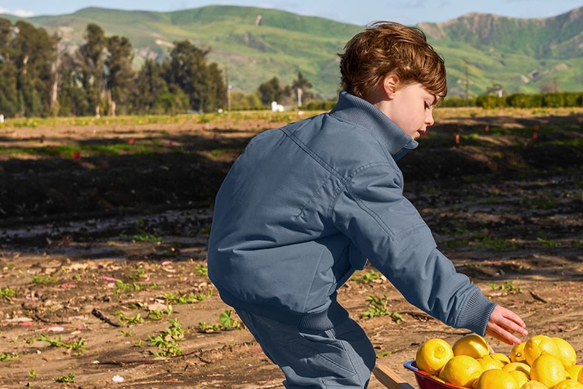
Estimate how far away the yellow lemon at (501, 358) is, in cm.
369.7
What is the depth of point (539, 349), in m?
3.637
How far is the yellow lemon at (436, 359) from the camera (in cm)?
359.6
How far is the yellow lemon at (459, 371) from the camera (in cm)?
344.3
